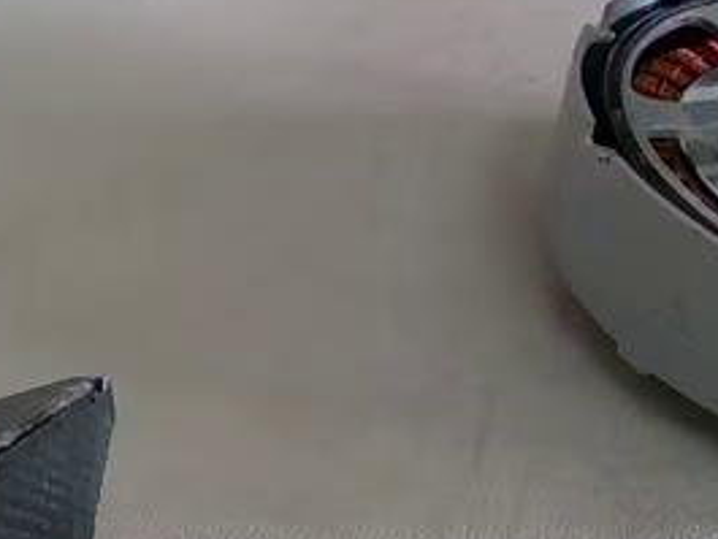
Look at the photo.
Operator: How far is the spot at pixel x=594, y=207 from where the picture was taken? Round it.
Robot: 15 cm
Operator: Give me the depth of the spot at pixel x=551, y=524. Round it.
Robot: 14 cm
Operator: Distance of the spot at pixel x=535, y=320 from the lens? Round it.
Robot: 16 cm
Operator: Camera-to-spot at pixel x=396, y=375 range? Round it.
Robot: 15 cm
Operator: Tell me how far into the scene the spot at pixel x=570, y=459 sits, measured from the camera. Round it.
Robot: 14 cm
